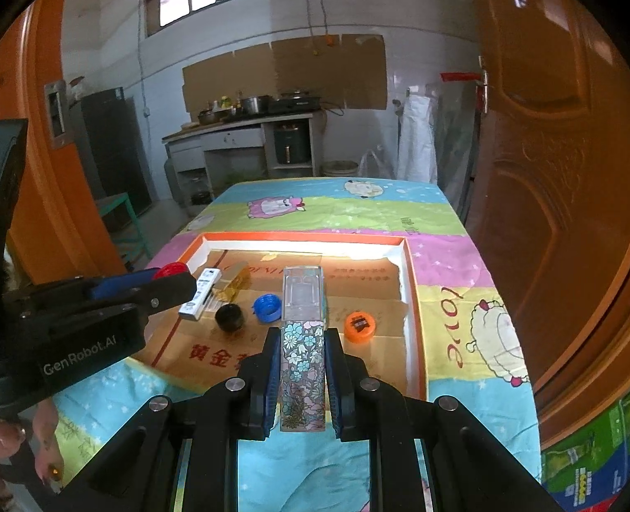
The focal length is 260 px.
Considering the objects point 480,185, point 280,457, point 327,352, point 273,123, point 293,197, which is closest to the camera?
point 327,352

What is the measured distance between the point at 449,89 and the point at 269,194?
5.919 ft

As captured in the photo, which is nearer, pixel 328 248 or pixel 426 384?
pixel 426 384

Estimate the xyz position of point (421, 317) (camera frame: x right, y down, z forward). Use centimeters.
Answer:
(9.6, 5.4, 21.2)

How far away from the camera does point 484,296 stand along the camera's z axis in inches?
10.42

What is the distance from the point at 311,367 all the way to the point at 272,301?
16.6cm

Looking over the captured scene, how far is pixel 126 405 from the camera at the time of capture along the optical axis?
0.557 feet

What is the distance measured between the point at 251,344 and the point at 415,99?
4.499ft

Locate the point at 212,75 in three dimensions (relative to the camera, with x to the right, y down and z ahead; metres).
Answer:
(-0.894, -1.637, 1.731)

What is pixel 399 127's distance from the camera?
177.5 cm

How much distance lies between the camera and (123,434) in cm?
4.0

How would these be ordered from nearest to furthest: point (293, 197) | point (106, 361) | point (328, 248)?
point (106, 361) → point (328, 248) → point (293, 197)

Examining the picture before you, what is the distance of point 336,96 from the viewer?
1.754 metres

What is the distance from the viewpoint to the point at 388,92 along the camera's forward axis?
1661mm

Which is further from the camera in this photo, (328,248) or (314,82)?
(314,82)

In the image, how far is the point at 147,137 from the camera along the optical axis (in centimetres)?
213.4

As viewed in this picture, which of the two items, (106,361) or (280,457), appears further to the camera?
(280,457)

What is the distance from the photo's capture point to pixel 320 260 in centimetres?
33.9

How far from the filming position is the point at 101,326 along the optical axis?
6.2 cm

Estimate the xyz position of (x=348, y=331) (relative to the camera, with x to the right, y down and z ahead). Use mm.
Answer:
(31, 69, 227)

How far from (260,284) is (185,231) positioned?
0.827 ft

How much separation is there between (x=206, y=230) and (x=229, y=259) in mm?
127

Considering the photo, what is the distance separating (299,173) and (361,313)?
1683mm
